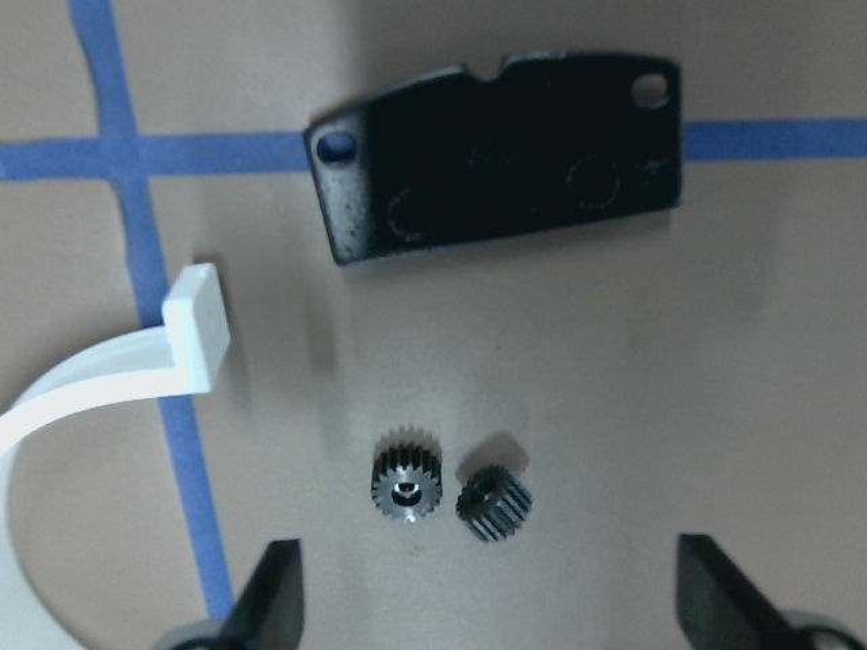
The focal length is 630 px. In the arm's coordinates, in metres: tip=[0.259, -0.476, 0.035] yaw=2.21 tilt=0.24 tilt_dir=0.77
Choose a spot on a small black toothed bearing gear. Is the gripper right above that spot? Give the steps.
Small black toothed bearing gear: at (495, 501)
Where the gripper would land: (473, 468)
Gap right in the image ≈ 0.007 m
Gap up in the image ≈ -0.006 m
Image right, in the arm's axes = (cos(yaw), sin(yaw)) = (cos(2.21), sin(2.21)) = (-0.597, 0.803)
Image up, in the arm's axes = (-sin(yaw), cos(yaw)) = (-0.803, -0.597)
Move = gap right * image right + gap up * image up = 0.007 * (-0.597, 0.803) + (-0.006) * (-0.803, -0.597) = (0.001, 0.009) m
New position = tip + move = (0.259, -0.476) + (0.001, 0.009) = (0.260, -0.467) m
Length of the move = sqrt(0.001^2 + 0.009^2) = 0.009 m
Lined up (within 0.02 m)? 0.009 < 0.02, so yes
